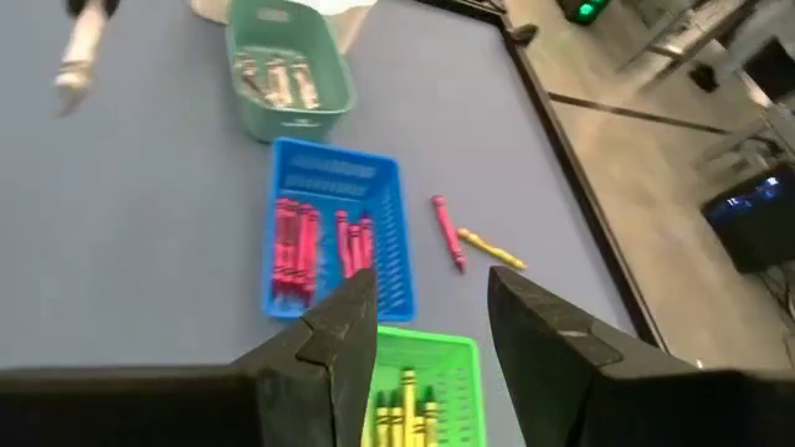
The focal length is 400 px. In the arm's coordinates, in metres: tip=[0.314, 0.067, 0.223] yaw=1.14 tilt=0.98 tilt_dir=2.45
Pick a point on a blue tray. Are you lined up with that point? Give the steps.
Blue tray: pixel (329, 178)
Where the gripper would land if it went straight down: (298, 410)
Error right in the image ~ 0.000 m
Error up in the image ~ 0.194 m
Image right, in the arm's axes = (cos(yaw), sin(yaw)) = (cos(1.14), sin(1.14)) = (0.418, 0.909)
Image up, in the arm's axes = (-sin(yaw), cos(yaw)) = (-0.909, 0.418)
Move = error right * image right + error up * image up = 0.000 * (0.418, 0.909) + 0.194 * (-0.909, 0.418) = (-0.176, 0.081) m
Goal = tip + move = (0.314, 0.067) + (-0.176, 0.081) = (0.138, 0.148) m
Distance to move = sqrt((-0.176)**2 + 0.081**2) = 0.194 m
Lined up (within 0.02 m)? 0.194 >= 0.02, so no
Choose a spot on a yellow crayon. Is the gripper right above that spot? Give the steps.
Yellow crayon: pixel (465, 234)
Where the gripper would land if it went straight down: (298, 410)
Error right in the image ~ 0.153 m
Error up in the image ~ 0.179 m
Image right, in the arm's axes = (cos(yaw), sin(yaw)) = (cos(1.14), sin(1.14)) = (0.418, 0.909)
Image up, in the arm's axes = (-sin(yaw), cos(yaw)) = (-0.909, 0.418)
Move = error right * image right + error up * image up = 0.153 * (0.418, 0.909) + 0.179 * (-0.909, 0.418) = (-0.099, 0.214) m
Goal = tip + move = (0.314, 0.067) + (-0.099, 0.214) = (0.215, 0.281) m
Distance to move = sqrt((-0.099)**2 + 0.214**2) = 0.236 m
Lined up (within 0.02 m)? 0.236 >= 0.02, so no
